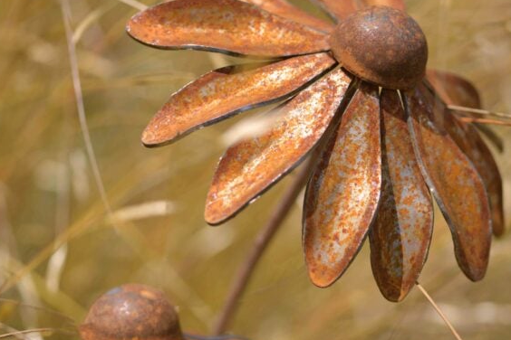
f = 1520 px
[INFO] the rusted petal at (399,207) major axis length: 7cm
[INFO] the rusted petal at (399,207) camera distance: 50cm
